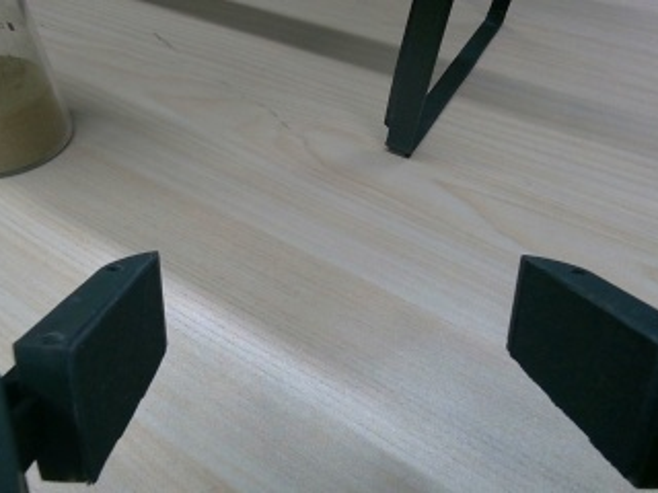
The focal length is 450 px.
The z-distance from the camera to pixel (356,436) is 7 cm.
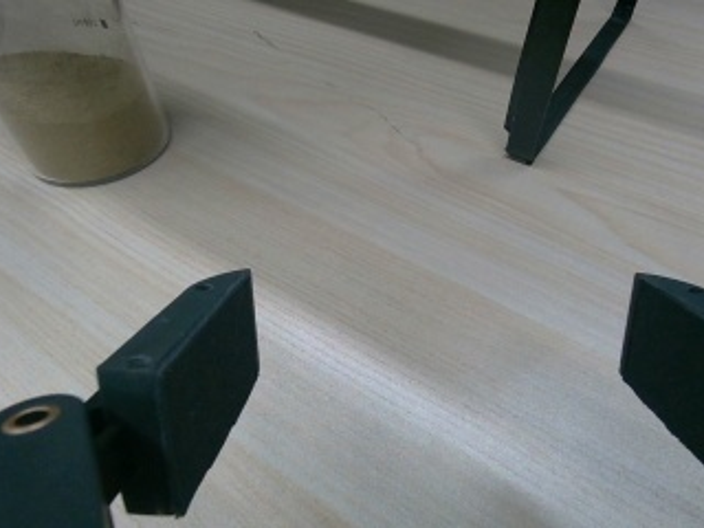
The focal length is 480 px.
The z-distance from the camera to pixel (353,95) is 15 cm.
